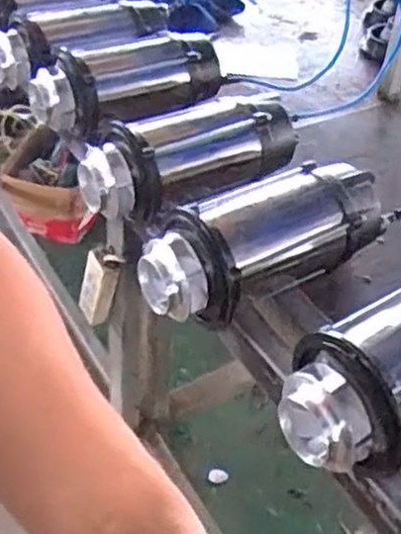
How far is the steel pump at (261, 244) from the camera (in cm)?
84.7
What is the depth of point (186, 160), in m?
0.924
